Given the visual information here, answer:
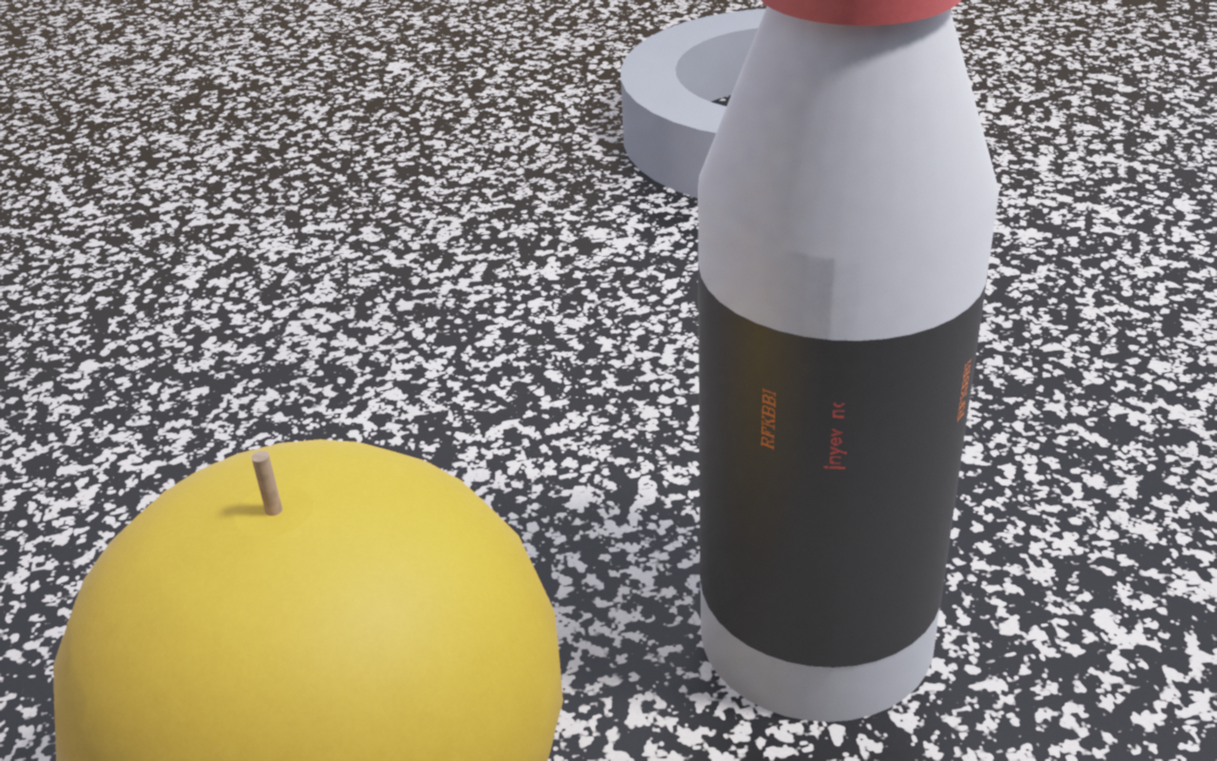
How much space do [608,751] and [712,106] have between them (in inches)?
9.38

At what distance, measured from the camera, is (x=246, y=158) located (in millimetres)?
461

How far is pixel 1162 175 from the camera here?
41.9 centimetres

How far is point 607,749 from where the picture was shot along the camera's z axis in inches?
9.65

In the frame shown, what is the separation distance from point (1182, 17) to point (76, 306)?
0.431m

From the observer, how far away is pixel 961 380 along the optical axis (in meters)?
0.212

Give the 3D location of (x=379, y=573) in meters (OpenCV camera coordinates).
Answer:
(-0.032, 0.027, 0.186)

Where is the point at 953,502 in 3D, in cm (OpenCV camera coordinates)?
(6.1, 2.2, 23.3)

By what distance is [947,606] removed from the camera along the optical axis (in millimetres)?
271

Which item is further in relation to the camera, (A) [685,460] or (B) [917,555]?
(A) [685,460]

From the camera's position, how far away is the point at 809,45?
0.604 feet

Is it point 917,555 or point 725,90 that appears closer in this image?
point 917,555

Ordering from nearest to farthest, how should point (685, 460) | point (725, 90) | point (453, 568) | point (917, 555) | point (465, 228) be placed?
1. point (453, 568)
2. point (917, 555)
3. point (685, 460)
4. point (465, 228)
5. point (725, 90)

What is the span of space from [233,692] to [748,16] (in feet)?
1.212

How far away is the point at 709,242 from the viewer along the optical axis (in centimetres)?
20.6

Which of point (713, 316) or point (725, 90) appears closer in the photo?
point (713, 316)

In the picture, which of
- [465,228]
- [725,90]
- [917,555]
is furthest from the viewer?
[725,90]

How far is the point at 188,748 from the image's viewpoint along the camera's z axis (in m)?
0.175

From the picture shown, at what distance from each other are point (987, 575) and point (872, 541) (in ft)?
0.221

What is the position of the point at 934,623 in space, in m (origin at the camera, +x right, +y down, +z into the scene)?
(0.062, 0.046, 0.249)

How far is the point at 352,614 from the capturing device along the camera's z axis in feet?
0.594

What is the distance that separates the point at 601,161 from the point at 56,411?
0.194 metres
